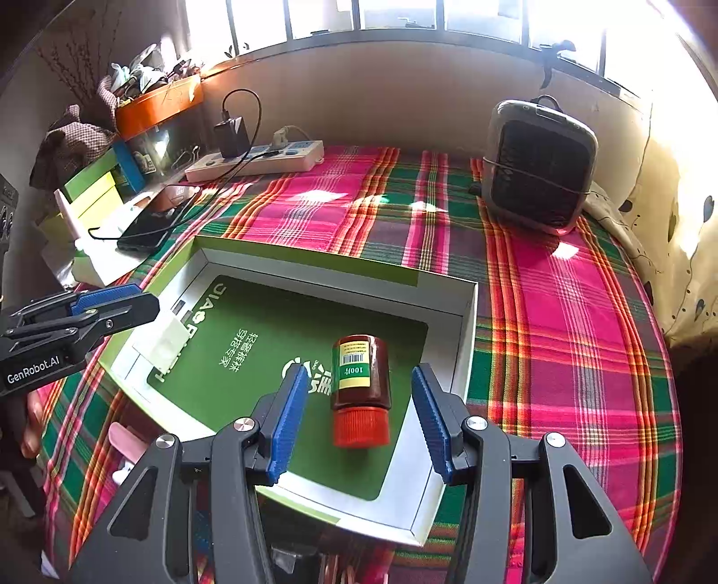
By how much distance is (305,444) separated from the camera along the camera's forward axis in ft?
0.455

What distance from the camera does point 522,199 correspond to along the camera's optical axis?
0.757ft

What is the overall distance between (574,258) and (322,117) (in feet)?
1.536

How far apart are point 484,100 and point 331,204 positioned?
0.311m

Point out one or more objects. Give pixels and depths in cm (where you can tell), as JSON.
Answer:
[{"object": "tray", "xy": [467, 315]}, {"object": "red cap", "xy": [361, 428], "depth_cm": 11.8}, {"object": "small dark heater", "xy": [539, 166], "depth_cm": 19.9}, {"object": "plug", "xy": [164, 344], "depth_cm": 16.4}]

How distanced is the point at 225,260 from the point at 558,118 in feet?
1.120

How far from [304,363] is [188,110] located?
2.084 feet

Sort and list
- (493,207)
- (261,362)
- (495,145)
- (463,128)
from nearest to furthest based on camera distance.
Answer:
(261,362) → (495,145) → (493,207) → (463,128)

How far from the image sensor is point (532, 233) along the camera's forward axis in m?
0.249

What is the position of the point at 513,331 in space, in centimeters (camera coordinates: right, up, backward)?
(11.2, -2.1, -17.6)

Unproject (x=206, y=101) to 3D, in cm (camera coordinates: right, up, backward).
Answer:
(-35.5, 47.1, -45.2)

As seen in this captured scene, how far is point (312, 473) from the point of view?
0.128 metres

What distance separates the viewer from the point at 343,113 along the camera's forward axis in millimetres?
415

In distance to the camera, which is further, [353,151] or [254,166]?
[353,151]

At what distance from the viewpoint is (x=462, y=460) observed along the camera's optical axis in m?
0.066

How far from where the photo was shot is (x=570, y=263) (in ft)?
0.718

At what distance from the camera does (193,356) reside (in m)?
0.178

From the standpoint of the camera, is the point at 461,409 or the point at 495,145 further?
the point at 495,145
